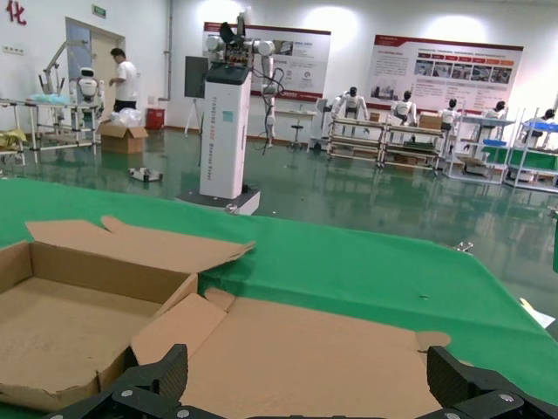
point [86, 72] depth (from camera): 16 ft
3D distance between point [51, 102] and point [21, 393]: 17 ft
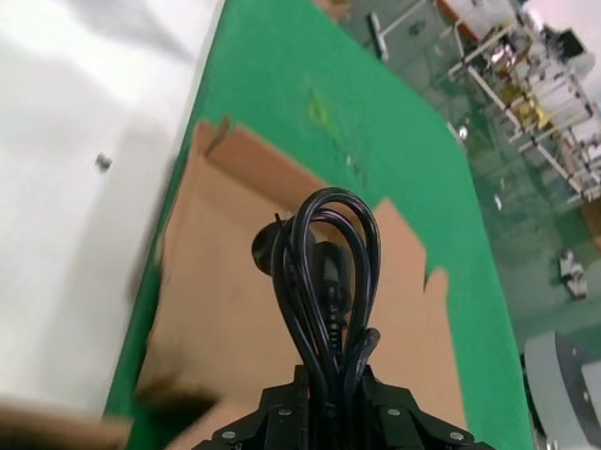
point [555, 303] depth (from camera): 11 ft
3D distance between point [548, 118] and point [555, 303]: 6 ft
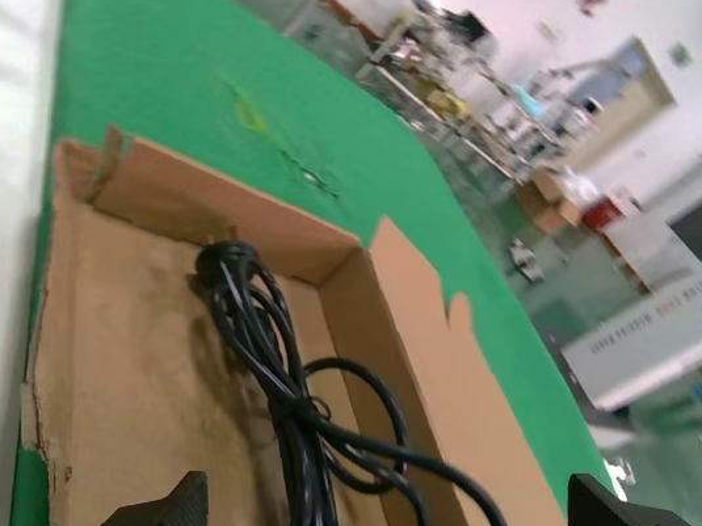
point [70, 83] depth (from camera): 1 ft
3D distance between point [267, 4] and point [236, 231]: 13 ft
